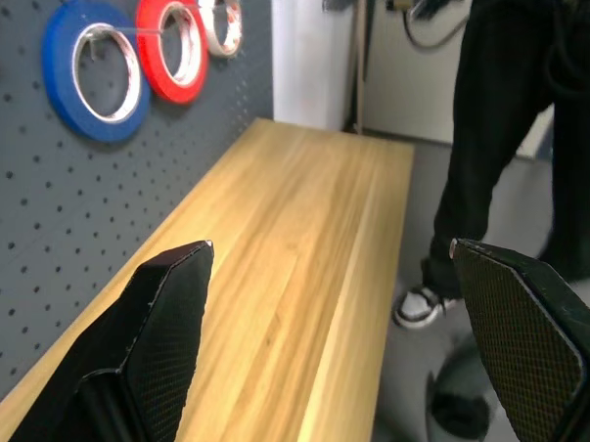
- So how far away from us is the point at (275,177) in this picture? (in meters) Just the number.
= 0.528
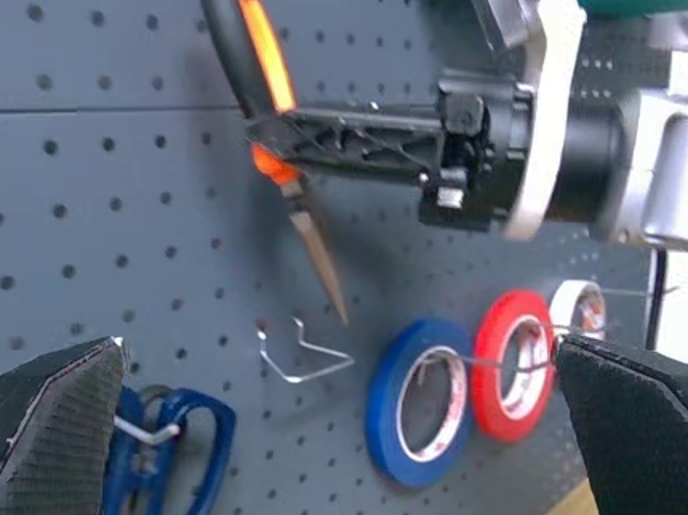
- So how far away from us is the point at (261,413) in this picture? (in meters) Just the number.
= 0.325
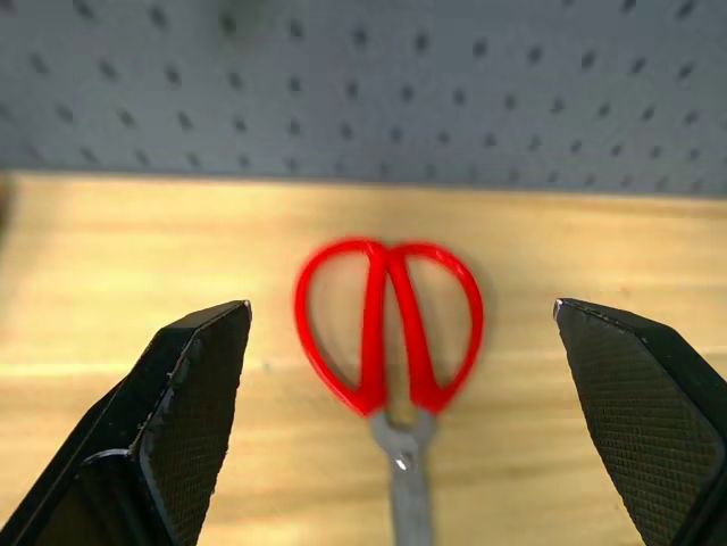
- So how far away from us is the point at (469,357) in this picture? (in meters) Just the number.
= 0.201
